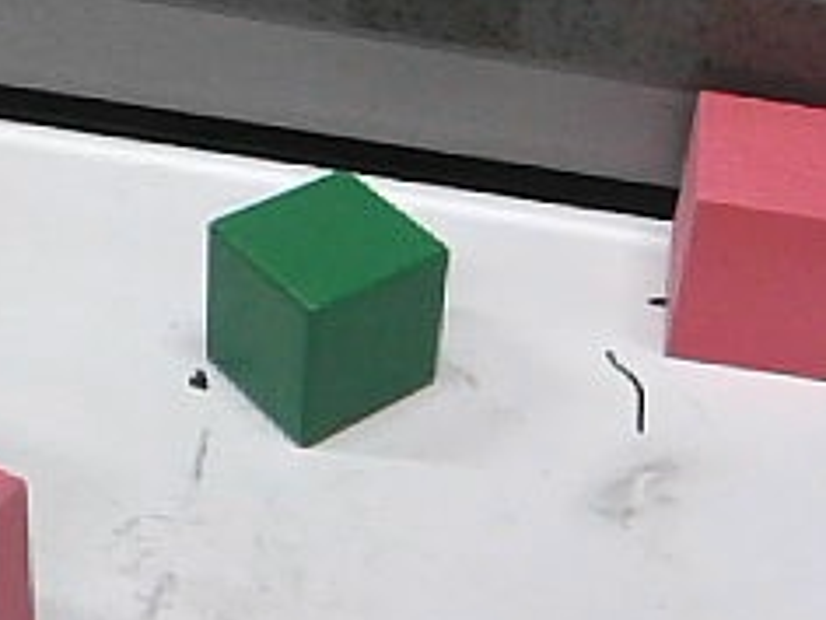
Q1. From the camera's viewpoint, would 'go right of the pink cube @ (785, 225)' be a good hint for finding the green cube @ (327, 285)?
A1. no

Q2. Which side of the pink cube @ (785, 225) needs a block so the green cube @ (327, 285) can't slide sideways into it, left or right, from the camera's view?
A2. left

